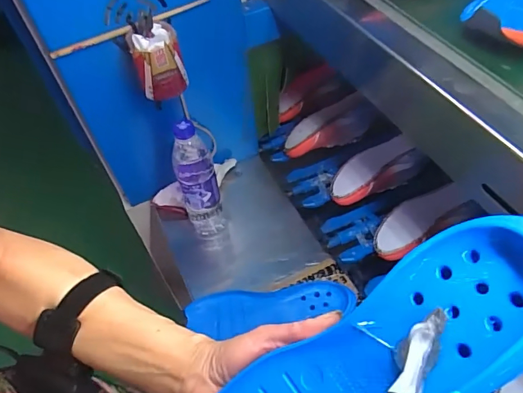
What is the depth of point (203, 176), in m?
0.69
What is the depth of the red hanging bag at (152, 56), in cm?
59.5
